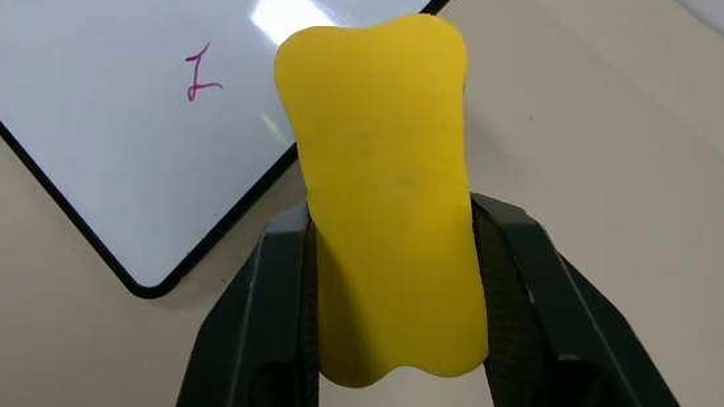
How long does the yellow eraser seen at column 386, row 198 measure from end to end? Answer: I'd put the yellow eraser seen at column 386, row 198 at 2.4in.
